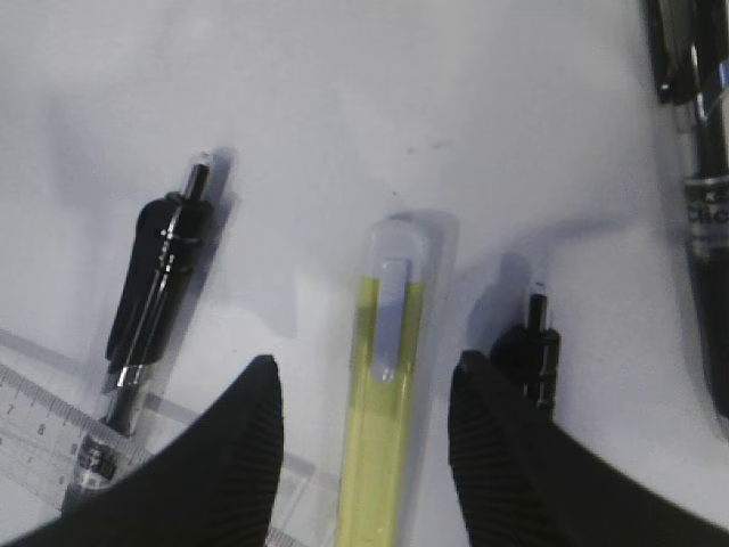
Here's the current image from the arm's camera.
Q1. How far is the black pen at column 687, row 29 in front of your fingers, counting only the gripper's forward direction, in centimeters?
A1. roughly 2 cm

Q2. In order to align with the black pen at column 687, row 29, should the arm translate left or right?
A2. right

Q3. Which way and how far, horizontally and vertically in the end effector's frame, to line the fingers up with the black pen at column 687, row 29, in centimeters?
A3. right by 7 cm; up by 7 cm

